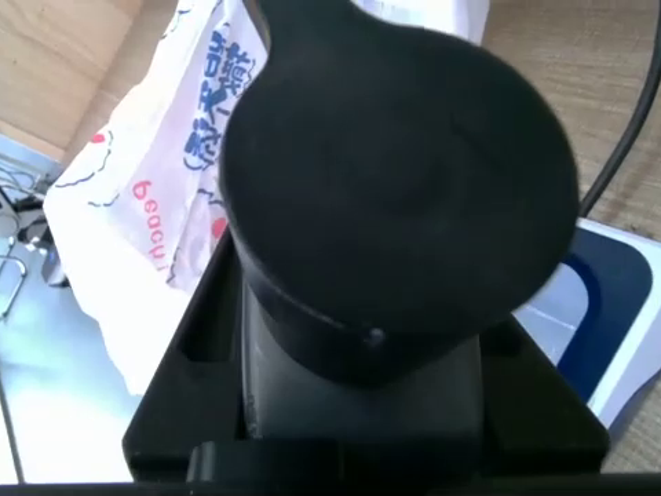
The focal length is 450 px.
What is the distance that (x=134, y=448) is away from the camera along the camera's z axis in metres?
0.062

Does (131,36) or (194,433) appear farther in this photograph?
(131,36)

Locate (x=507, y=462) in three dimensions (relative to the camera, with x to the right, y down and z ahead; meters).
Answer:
(0.026, 0.032, 0.069)

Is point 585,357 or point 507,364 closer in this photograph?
point 507,364

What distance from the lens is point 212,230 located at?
0.351 m

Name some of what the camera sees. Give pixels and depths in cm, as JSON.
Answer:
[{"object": "scanner", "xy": [630, 310], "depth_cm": 12.8}, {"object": "shopping bag", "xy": [161, 179], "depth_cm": 34.2}]

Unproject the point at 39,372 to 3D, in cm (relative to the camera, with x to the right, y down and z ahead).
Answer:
(-134.1, 57.6, 196.1)

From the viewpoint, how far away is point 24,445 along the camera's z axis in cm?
182.0

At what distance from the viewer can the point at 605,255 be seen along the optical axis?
0.446ft

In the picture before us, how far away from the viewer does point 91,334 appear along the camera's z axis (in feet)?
5.923

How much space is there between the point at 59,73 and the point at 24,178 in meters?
2.244

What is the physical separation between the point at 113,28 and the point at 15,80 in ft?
0.515

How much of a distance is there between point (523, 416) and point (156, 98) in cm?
32.5

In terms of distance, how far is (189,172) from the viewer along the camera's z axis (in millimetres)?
345

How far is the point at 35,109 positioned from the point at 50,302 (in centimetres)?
189.1

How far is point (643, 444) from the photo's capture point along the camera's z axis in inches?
6.63

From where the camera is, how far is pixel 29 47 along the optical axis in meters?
0.584

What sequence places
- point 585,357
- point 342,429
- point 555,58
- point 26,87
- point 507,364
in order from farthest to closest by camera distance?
point 26,87, point 555,58, point 585,357, point 507,364, point 342,429
